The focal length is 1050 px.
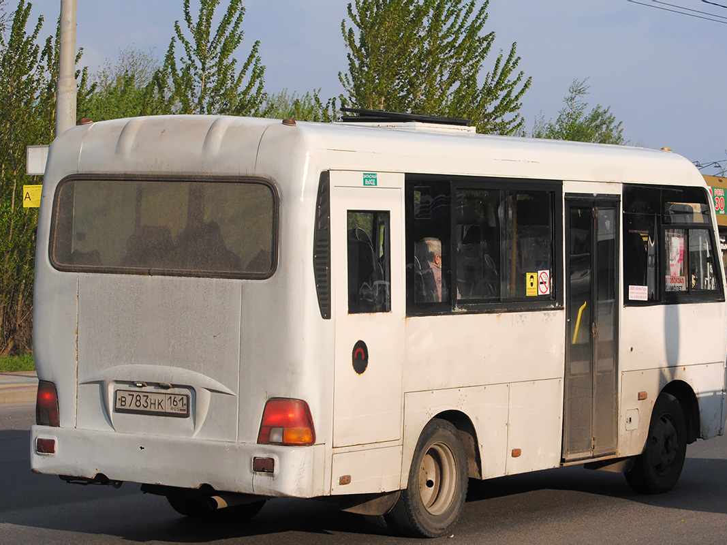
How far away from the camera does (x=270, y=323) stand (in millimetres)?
6296

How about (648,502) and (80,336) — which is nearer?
(80,336)

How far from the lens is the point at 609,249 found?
8.87 m

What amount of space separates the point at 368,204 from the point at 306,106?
38.6 meters

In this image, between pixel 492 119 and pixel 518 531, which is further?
pixel 492 119

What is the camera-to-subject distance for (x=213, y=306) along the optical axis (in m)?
6.48

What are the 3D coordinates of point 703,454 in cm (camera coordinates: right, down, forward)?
(374, 200, 1147)

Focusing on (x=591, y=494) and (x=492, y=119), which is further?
(x=492, y=119)

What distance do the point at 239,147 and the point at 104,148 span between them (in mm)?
1069

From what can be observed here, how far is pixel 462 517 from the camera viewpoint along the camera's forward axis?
808cm

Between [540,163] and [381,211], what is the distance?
71.6 inches

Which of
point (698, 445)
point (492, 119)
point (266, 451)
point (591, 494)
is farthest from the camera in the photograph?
point (492, 119)

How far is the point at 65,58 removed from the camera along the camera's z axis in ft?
49.7

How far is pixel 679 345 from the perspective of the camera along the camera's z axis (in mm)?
9405

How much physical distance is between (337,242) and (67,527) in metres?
2.97

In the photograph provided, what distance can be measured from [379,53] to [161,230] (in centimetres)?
1787

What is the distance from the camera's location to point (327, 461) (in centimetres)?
634

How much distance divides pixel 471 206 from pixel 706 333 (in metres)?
3.39

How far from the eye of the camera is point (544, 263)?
8.18 m

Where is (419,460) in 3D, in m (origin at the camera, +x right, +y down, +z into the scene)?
(0.37, 1.26, 7.02)

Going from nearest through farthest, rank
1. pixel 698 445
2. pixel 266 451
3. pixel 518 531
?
pixel 266 451
pixel 518 531
pixel 698 445

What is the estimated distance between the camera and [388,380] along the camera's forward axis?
6.79 metres

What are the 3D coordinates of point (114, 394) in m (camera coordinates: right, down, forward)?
(-1.59, 0.78, 6.74)
